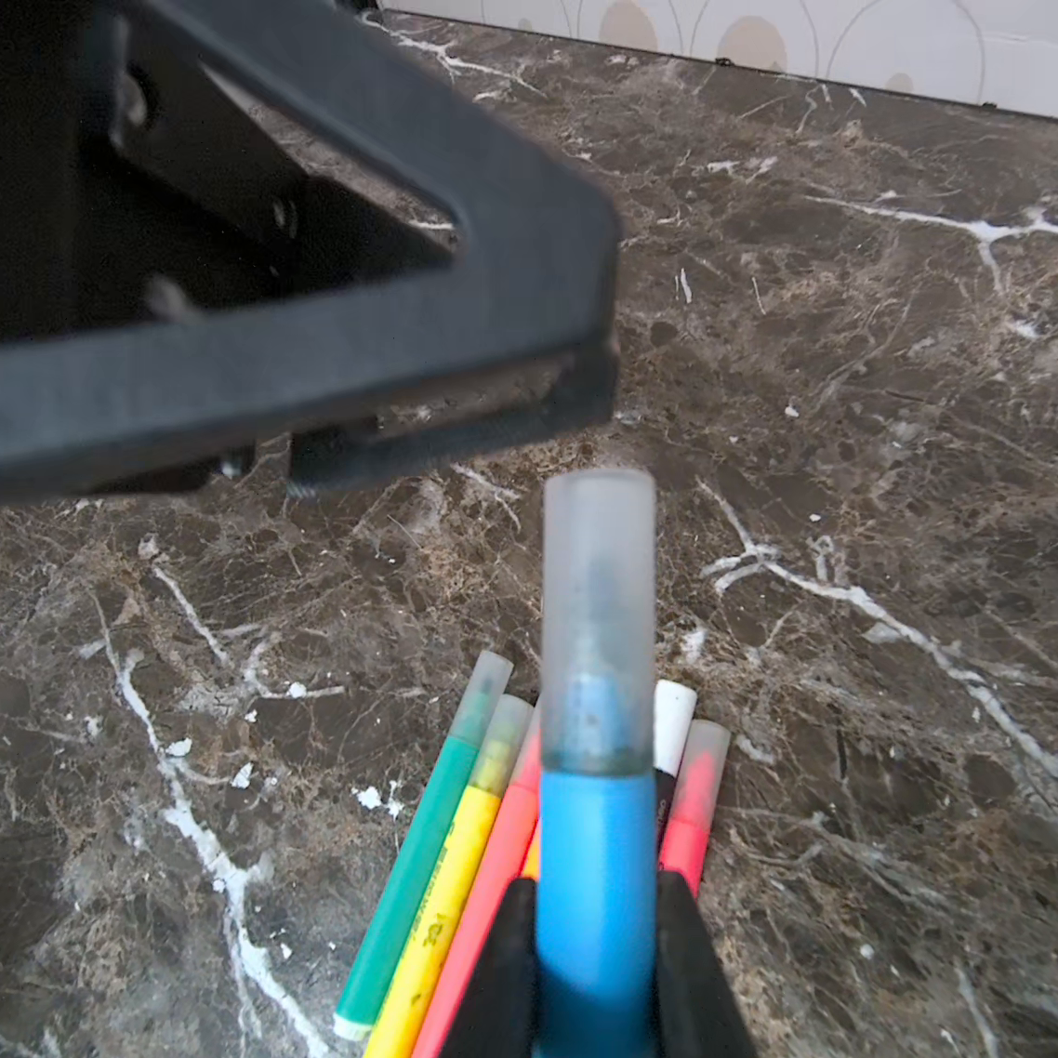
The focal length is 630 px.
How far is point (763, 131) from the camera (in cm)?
40.6
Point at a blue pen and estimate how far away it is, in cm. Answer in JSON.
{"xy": [595, 889], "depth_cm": 7.4}
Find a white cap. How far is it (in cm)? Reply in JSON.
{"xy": [676, 699], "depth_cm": 24.0}
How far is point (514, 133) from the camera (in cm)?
6.6
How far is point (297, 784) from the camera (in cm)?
27.0
